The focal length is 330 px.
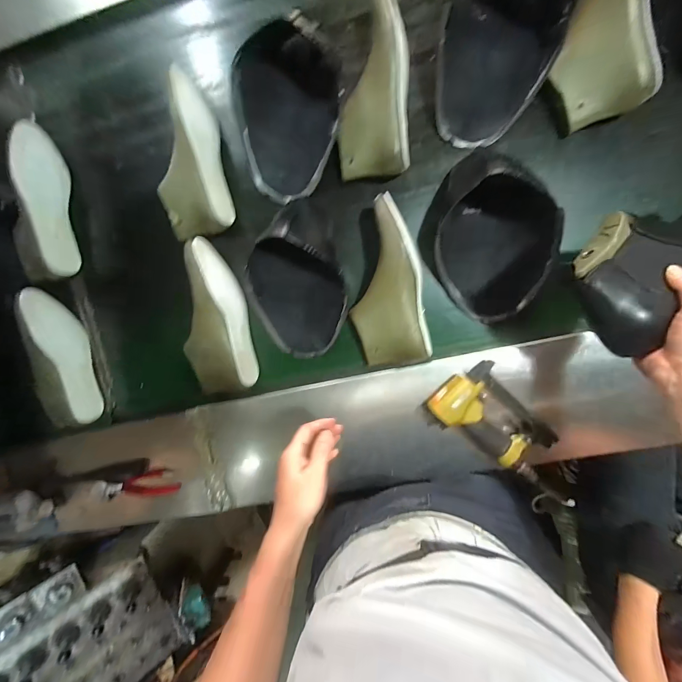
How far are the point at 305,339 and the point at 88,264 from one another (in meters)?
0.507

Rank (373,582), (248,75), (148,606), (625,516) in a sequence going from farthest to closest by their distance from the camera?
1. (148,606)
2. (625,516)
3. (248,75)
4. (373,582)

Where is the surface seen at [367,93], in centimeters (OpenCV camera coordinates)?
(4.4, -41.6, 53.8)

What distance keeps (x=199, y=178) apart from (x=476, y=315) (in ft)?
1.820

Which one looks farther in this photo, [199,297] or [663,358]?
[199,297]

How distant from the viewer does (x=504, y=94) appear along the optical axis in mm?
550

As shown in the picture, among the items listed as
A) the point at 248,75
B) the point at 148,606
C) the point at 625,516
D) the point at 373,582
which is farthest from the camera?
the point at 148,606

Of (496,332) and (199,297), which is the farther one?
(496,332)

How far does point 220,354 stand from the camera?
622 mm

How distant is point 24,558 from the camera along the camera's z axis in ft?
3.118

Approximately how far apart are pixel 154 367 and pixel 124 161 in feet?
1.513

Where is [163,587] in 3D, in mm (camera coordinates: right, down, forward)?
(-453, 625, 848)

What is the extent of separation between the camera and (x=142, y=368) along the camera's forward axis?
77.7 centimetres

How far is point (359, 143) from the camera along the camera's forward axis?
0.559 m

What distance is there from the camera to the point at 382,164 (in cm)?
55.2

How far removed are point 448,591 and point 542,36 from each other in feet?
2.616

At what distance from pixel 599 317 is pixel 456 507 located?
0.417 m

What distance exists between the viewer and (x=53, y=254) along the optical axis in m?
0.629

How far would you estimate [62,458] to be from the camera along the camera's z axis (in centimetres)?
71.3

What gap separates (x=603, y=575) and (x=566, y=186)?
78.2 centimetres

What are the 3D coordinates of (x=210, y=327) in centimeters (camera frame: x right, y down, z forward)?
(-24.2, -2.7, 60.1)

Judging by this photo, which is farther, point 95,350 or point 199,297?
point 95,350

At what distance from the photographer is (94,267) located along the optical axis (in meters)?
0.705
